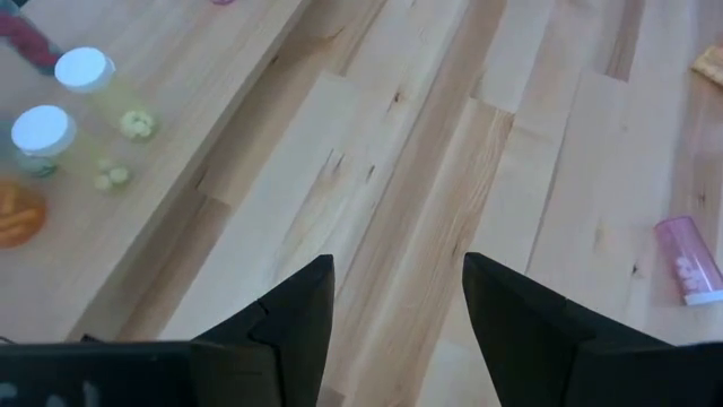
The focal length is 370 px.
- As seen in the frame, on which horizontal side of the fingertips is the pink bottle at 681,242?
- Right.
- Is the pink bottle found to the left or right of the small yellow vial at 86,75 in this wrist-cam image?
- Right.
- Does a move to the right take the gripper toward the white cap at 43,128?
- No.
- Would carrying the white cap at 43,128 to the pink bottle move it farther from the camera or closer to the camera?
- Farther.
- In image coordinates, must the white cap at 43,128 move up or down to reach the pink bottle?
- Down.
- In this photo, would you say the pink bottle is down or up from the small yellow vial?
- Down.
